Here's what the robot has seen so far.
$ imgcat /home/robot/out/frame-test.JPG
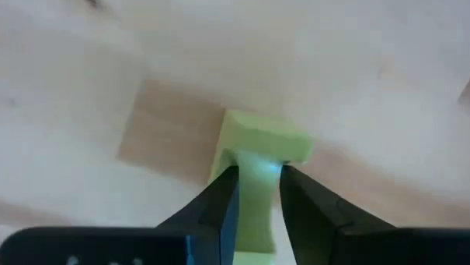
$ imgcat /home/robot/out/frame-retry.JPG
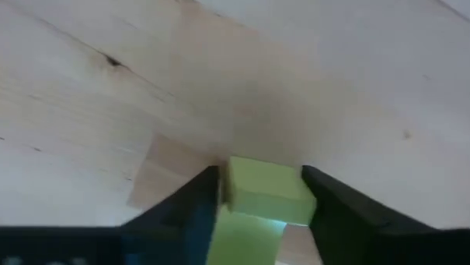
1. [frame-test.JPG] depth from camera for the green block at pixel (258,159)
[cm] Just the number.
12.3
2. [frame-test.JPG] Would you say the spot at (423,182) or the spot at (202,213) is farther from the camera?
spot at (423,182)
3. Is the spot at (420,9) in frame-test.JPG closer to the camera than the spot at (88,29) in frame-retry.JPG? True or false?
false
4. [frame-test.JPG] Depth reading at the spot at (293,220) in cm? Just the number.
8.6
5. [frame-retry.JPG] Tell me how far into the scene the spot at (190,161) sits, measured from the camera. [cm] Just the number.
11.0
